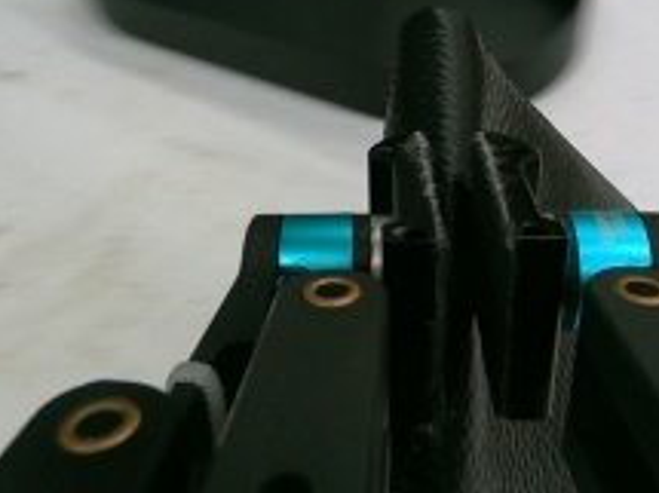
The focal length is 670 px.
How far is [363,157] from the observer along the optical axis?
11.17 inches

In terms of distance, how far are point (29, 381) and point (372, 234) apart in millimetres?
183

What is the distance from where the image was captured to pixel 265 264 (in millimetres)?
94

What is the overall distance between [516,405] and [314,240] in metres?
0.04

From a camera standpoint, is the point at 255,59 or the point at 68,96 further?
the point at 68,96

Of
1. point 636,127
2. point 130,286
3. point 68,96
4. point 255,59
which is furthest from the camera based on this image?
point 68,96

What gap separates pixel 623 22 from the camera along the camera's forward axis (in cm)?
32.8

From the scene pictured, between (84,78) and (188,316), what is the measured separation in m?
0.17

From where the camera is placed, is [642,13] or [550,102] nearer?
[550,102]

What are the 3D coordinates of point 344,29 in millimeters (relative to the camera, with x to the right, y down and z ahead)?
(9, -113, 341)

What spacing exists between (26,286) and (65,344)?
0.04m

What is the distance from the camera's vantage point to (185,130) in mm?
311

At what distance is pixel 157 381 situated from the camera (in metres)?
0.23

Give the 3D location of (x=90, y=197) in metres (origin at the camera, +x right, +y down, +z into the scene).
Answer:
(-0.100, -0.021, 0.290)

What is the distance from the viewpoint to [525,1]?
33.7cm

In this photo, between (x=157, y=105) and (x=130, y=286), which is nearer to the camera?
(x=130, y=286)

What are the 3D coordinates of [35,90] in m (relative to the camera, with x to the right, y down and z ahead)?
(-0.147, -0.079, 0.348)

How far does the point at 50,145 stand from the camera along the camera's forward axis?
1.037 ft

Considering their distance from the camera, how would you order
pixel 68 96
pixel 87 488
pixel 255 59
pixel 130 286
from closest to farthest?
pixel 87 488 < pixel 130 286 < pixel 255 59 < pixel 68 96

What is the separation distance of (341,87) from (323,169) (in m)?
0.04

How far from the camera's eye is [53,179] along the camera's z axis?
0.30m

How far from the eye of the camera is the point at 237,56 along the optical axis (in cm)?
32.1
